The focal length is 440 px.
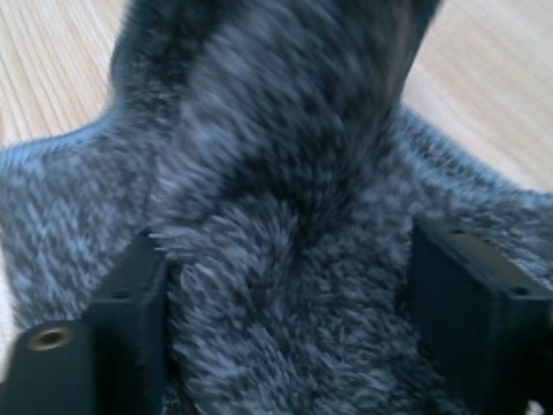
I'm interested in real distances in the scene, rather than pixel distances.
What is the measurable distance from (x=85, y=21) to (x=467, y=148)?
0.139 m

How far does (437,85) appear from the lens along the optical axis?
0.506ft

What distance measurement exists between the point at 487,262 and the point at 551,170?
85 millimetres

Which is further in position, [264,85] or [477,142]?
[477,142]

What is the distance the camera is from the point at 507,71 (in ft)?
0.523

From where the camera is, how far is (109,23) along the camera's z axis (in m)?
0.156

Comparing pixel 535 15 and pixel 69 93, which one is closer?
pixel 69 93

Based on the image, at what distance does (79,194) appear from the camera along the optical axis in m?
0.106

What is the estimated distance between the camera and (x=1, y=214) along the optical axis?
10.3cm

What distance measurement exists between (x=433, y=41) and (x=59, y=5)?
0.451ft

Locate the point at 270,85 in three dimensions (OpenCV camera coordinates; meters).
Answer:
(-0.001, -0.024, 0.086)

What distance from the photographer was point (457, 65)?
0.159 metres

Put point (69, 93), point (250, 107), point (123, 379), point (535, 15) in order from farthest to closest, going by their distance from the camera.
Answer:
point (535, 15)
point (69, 93)
point (250, 107)
point (123, 379)

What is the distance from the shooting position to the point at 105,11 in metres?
0.159

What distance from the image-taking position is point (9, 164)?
0.350 feet

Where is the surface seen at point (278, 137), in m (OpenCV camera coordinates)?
(0.000, -0.014, 0.088)

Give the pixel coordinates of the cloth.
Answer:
(288, 228)

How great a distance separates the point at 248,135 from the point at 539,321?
5.9cm
